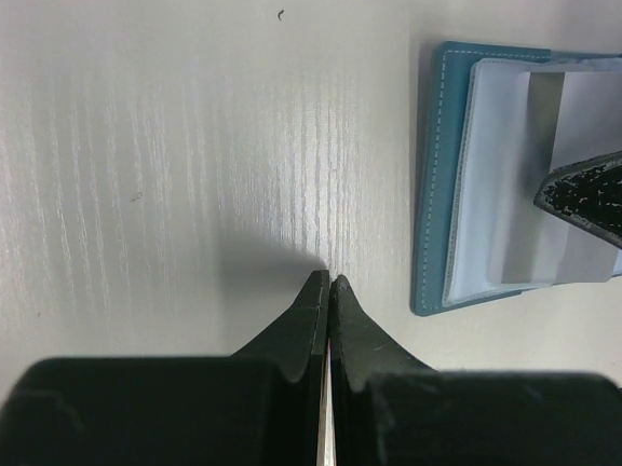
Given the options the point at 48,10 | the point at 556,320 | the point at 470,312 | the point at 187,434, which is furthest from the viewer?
the point at 556,320

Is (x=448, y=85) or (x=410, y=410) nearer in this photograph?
(x=410, y=410)

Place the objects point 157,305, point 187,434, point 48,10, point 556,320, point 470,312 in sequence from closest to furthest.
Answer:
point 187,434 < point 48,10 < point 157,305 < point 470,312 < point 556,320

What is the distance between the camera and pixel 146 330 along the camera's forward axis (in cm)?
13.3

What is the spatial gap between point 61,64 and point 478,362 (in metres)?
0.20

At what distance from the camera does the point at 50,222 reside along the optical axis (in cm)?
11.6

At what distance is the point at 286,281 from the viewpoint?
0.15 meters

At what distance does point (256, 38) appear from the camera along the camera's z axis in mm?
124

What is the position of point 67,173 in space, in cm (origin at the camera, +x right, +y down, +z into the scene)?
(-6.6, -1.6, 11.5)

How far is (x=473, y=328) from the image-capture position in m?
0.19

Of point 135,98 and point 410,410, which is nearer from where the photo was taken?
point 410,410

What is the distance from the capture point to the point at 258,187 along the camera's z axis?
0.14 m

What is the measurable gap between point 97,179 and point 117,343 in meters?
0.05

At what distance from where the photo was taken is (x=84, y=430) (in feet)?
0.10

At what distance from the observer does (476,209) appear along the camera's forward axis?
0.16 m

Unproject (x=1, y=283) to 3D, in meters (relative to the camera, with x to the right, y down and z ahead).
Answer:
(-0.084, 0.014, 0.116)

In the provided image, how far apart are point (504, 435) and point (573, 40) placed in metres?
0.19

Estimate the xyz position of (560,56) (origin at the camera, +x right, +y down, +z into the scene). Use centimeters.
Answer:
(10.3, -7.3, 16.9)

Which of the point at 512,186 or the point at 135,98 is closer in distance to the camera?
the point at 135,98

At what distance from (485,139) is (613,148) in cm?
5.5

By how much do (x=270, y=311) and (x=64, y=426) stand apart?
116 millimetres

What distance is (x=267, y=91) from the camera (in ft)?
0.42

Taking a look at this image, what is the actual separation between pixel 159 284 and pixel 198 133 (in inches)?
1.87
